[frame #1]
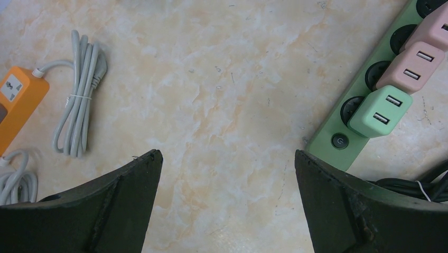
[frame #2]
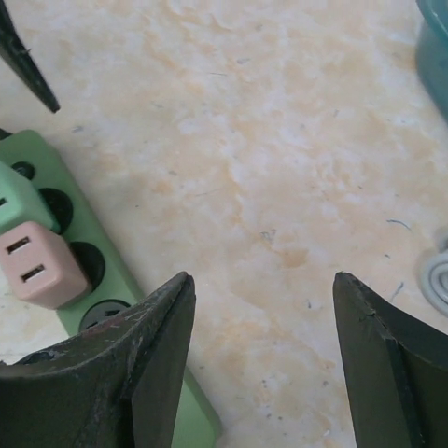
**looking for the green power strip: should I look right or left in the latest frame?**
left

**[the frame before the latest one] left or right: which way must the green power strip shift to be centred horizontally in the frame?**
left

